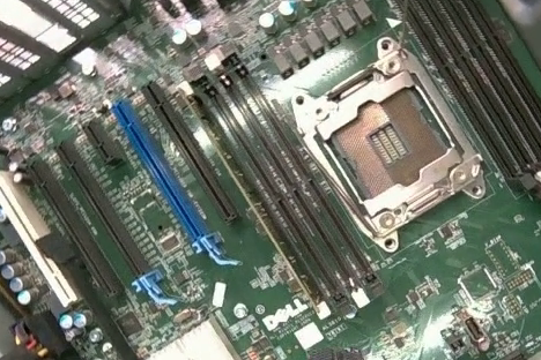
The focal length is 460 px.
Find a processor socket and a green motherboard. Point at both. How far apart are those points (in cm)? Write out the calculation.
Processor socket: pixel (387, 142), depth ≈ 25.3 cm
Green motherboard: pixel (459, 295), depth ≈ 25.6 cm
Difference across the image ≈ 9.5 cm
Depth difference = 25.6 - 25.3 = 0.3 cm
Straight-line distance = √(difference across the image² + depth difference²) = √(9.5² + 0.3²) = 9.5 cm
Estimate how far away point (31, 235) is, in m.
0.26
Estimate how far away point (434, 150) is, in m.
0.25
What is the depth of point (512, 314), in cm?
25.5
